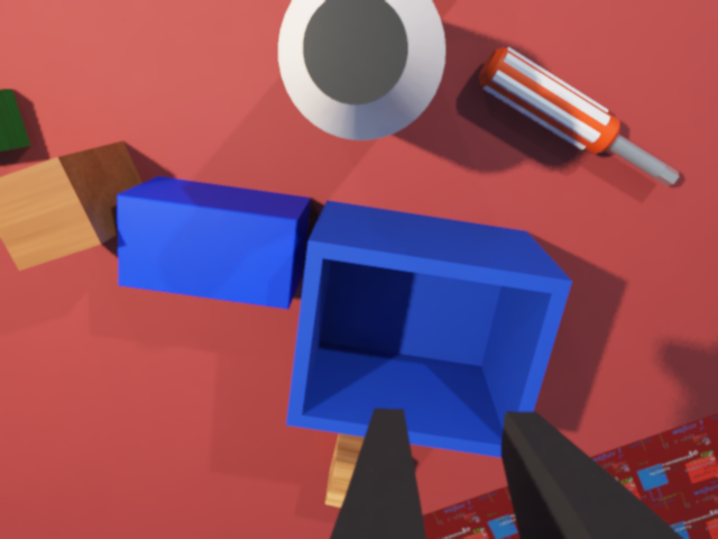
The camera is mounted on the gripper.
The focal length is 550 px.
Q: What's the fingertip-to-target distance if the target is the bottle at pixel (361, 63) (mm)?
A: 102 mm
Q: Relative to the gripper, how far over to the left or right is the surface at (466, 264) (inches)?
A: 1.0 in right
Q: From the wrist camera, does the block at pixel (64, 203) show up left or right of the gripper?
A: left
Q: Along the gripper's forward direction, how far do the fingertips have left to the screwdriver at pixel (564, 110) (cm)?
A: 19.8 cm
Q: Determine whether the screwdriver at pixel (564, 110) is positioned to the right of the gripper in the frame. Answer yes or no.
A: yes
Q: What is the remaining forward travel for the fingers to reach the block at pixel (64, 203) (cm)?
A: 15.7 cm
